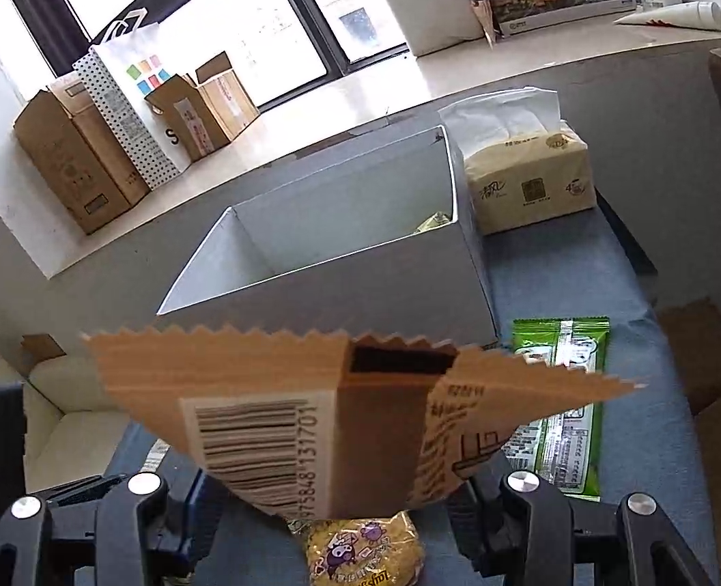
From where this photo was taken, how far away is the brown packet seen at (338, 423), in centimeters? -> 5.8 cm
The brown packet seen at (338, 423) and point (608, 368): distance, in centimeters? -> 27.9 cm
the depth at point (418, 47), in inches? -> 29.7 in
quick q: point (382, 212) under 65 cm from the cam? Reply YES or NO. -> YES
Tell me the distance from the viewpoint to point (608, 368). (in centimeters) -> 26.5 cm
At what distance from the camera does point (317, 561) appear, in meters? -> 0.231 m
